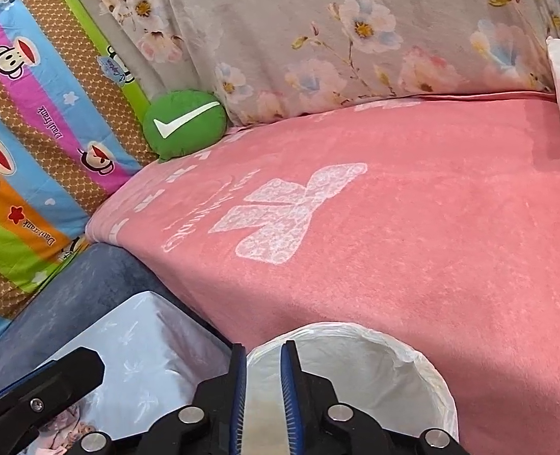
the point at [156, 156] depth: 130.3 centimetres.
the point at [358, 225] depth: 42.3 centimetres.
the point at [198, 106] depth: 121.4 centimetres.
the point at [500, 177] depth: 37.6 centimetres.
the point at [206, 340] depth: 58.2 centimetres.
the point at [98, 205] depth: 110.5 centimetres.
